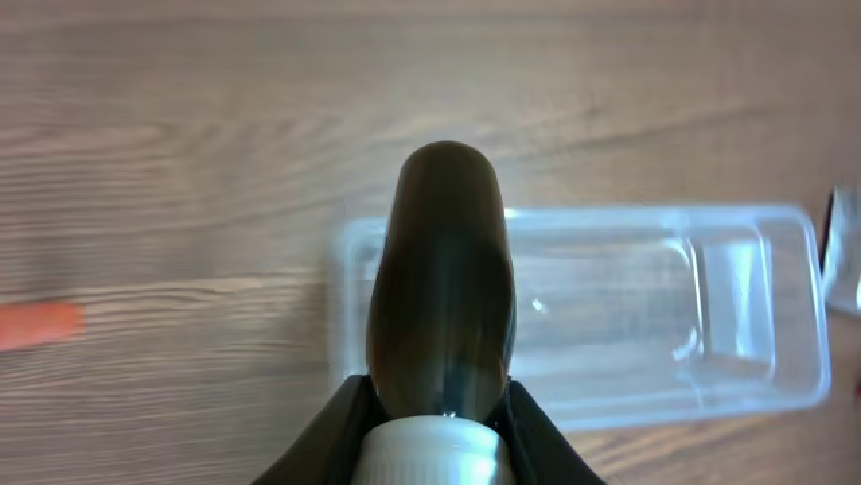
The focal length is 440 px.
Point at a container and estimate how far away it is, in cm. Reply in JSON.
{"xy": [674, 334], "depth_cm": 38.1}
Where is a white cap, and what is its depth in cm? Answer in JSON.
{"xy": [423, 450], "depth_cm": 6.9}
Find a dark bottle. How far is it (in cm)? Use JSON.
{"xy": [440, 317], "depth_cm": 9.0}
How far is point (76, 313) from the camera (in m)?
0.32
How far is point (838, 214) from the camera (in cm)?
41.3
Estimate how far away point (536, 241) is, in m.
0.37
